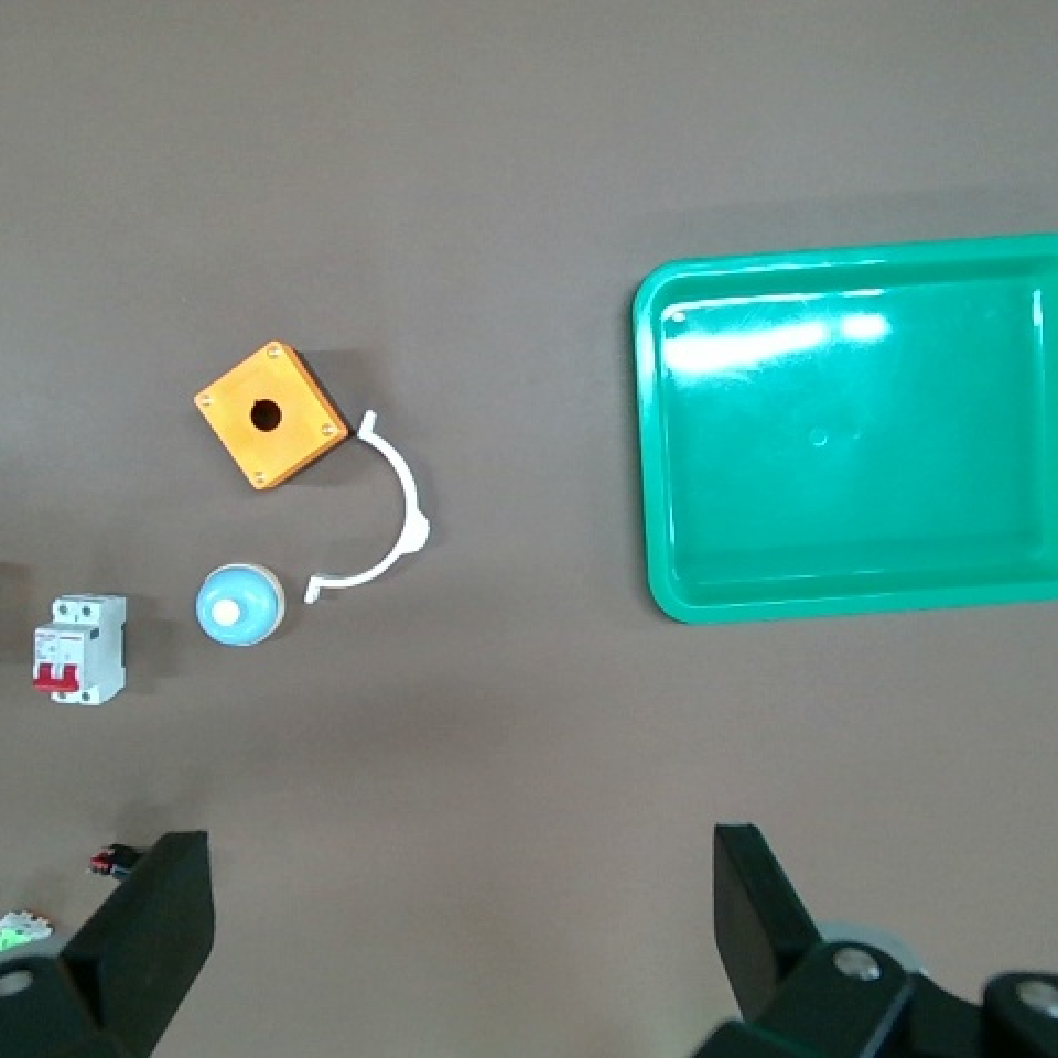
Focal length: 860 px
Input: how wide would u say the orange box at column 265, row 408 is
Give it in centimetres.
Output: 7.7 cm
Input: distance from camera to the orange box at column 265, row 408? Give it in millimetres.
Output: 592 mm
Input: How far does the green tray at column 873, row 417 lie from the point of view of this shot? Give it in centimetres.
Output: 64.0 cm
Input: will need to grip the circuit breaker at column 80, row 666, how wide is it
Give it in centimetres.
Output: 6.0 cm
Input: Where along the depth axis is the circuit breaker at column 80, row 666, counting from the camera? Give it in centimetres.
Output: 60.2 cm
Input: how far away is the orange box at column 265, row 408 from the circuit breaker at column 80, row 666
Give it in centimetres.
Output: 22.7 cm
